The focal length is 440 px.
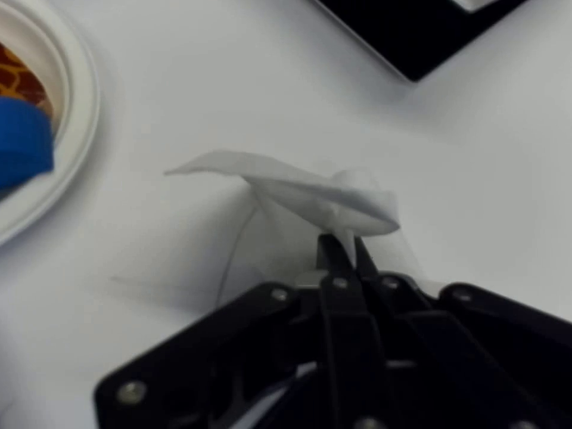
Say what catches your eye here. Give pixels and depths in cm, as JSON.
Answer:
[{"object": "tabletop", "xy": [183, 95], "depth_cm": 21.0}, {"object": "white napkin", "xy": [291, 184], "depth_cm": 16.9}]

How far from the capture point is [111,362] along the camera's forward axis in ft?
0.507

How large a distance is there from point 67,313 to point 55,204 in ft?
0.149

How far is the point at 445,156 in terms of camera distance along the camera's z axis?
0.231 m

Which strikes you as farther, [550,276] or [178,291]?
[550,276]

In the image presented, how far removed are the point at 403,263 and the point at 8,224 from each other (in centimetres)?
16.0

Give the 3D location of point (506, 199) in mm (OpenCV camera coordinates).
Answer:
(111, -7, 229)

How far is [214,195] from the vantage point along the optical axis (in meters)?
0.191

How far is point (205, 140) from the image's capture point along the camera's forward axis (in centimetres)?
20.2

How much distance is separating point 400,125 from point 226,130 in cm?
9.2

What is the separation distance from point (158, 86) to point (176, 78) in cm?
1.0

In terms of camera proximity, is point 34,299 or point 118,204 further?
point 118,204

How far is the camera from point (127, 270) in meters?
0.169

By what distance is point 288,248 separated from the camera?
0.188m

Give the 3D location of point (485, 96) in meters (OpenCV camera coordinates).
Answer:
(0.113, -0.067, 0.258)

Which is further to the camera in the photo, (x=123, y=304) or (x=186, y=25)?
(x=186, y=25)

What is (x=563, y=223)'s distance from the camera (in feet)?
0.756

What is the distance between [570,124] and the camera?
0.264 meters
